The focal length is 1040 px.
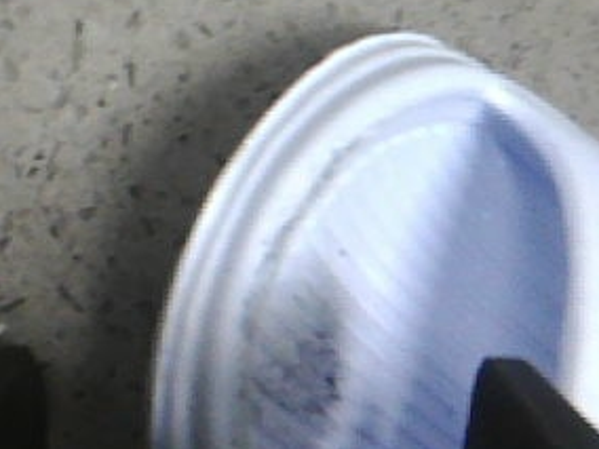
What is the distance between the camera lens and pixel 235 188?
127 millimetres

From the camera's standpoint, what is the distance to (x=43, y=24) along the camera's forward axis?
136mm

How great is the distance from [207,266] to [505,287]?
54mm

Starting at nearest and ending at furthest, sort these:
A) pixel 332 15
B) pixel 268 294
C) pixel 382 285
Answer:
pixel 268 294 < pixel 382 285 < pixel 332 15

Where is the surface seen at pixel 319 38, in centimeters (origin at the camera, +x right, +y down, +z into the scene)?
(0.3, -3.1, 17.1)

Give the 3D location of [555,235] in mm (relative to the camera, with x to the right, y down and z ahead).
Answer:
(38, 1, 156)

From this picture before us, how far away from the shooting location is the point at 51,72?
13.7 cm

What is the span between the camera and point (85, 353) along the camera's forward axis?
0.460 ft

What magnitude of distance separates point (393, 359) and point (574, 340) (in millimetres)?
25

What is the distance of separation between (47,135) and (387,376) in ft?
0.188

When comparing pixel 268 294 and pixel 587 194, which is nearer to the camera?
pixel 268 294

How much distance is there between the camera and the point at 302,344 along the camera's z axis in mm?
136

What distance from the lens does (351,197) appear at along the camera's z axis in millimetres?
144

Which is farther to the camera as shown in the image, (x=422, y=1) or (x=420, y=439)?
(x=422, y=1)

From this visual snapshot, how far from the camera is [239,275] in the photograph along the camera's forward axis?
124 millimetres

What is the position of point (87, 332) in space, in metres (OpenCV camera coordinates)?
(-0.028, 0.014, 0.140)

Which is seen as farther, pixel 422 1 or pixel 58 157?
pixel 422 1

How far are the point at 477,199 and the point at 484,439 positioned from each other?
5.7 centimetres

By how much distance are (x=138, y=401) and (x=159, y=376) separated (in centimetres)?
2.6

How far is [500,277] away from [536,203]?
1.3 cm

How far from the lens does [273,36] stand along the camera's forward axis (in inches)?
6.45

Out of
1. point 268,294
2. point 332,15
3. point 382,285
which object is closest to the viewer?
point 268,294

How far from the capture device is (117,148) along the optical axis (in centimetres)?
14.4
